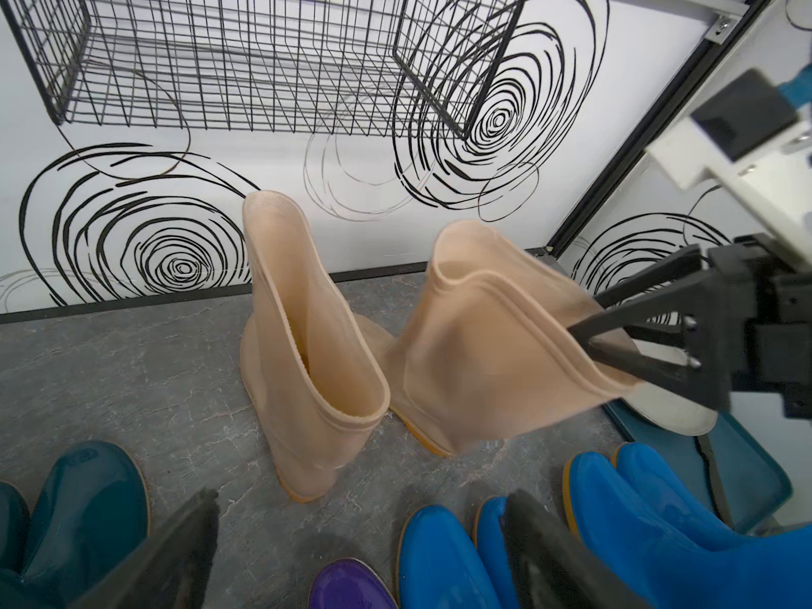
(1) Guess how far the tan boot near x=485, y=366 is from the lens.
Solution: Approx. 258 mm.
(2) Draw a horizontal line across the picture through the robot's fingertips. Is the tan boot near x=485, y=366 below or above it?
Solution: Above.
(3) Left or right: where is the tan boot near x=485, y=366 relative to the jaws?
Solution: Right.
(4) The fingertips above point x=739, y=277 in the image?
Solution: No.
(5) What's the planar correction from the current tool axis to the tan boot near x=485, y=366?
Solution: Right 93 mm and down 65 mm.
